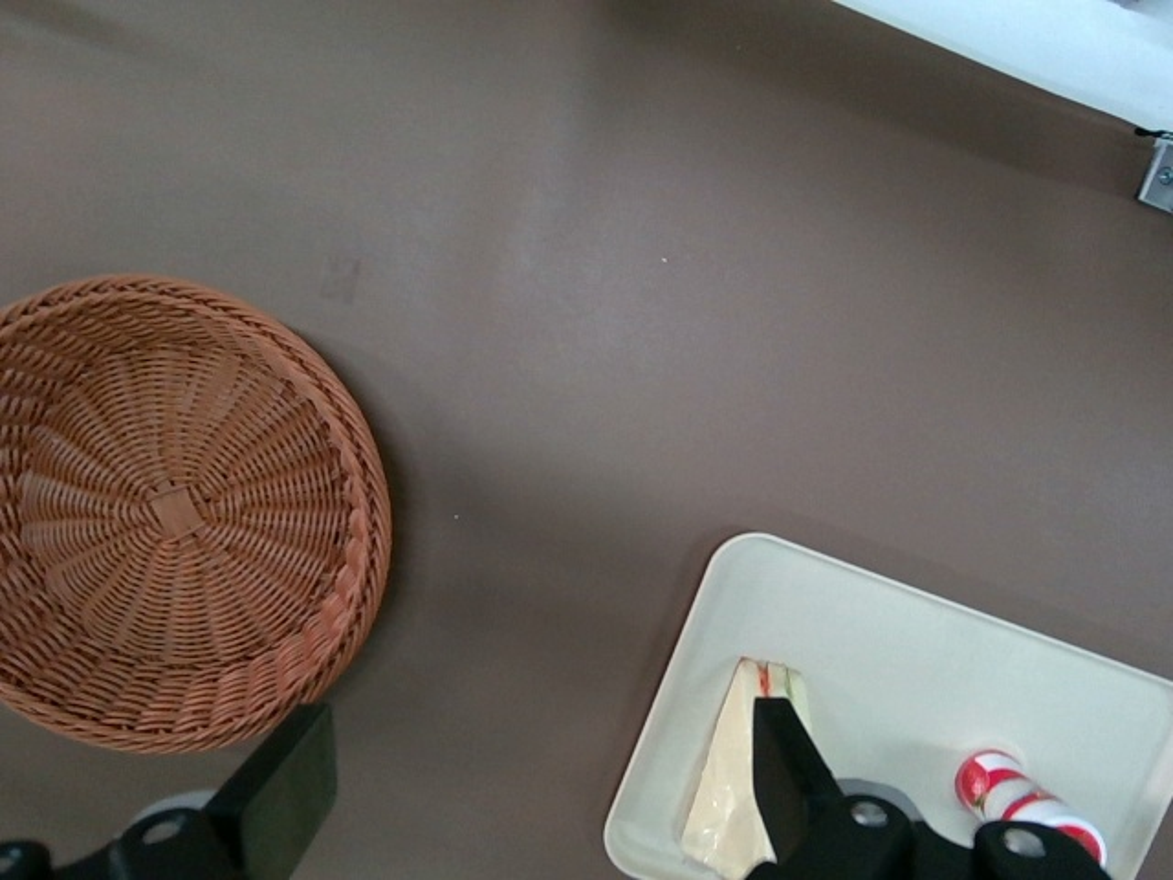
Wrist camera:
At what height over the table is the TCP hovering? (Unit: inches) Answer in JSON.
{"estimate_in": 12.9}
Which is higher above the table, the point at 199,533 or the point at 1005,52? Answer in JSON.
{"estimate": "point at 1005,52"}
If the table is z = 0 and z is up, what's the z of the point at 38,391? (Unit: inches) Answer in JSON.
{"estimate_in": 0.9}
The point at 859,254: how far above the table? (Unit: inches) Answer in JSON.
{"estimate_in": 0.0}
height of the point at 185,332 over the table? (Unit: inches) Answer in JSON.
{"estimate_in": 1.1}
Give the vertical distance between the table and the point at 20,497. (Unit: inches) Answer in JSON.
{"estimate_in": 0.6}
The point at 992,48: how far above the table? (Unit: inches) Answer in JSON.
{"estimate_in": 2.6}
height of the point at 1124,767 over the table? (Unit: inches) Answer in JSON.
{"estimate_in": 0.0}
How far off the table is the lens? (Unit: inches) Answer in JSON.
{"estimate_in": 19.1}
